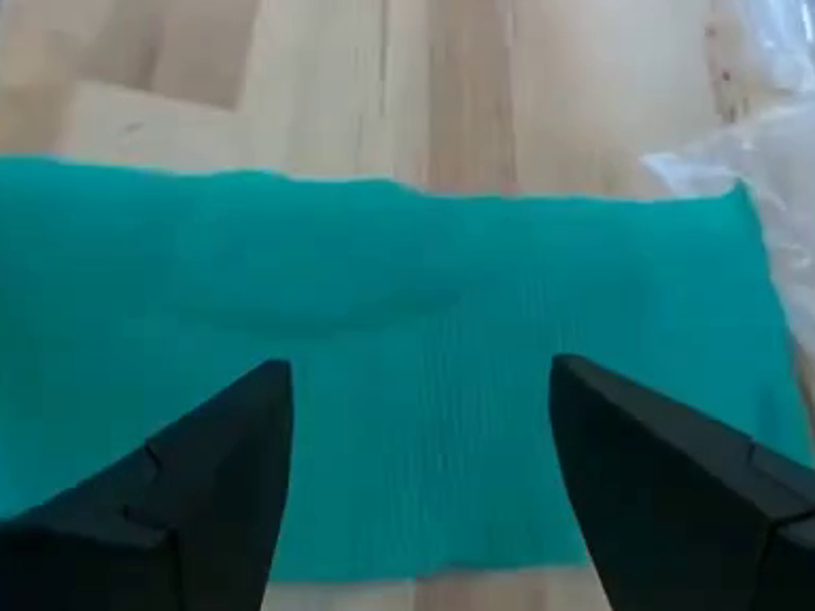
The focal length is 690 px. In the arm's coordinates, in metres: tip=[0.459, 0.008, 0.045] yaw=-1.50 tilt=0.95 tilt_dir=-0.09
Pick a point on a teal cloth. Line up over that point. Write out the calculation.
Teal cloth: at (139, 278)
Going straight down, the gripper lands at: (343, 484)
Error right in the image ≈ -0.052 m
Error up in the image ≈ 0.046 m
Image right, in the arm's axes = (cos(yaw), sin(yaw)) = (cos(-1.50), sin(-1.50)) = (0.071, -0.997)
Image up, in the arm's axes = (-sin(yaw), cos(yaw)) = (0.997, 0.071)
Move = error right · image right + error up · image up = -0.052 · (0.071, -0.997) + 0.046 · (0.997, 0.071) = (0.042, 0.055) m
New position = tip + move = (0.459, 0.008) + (0.042, 0.055) = (0.501, 0.063) m
Distance to move = √(0.042² + 0.055²) = 0.069 m
Lined up before the move (within 0.02 m)? 0.069 ≥ 0.02, so no
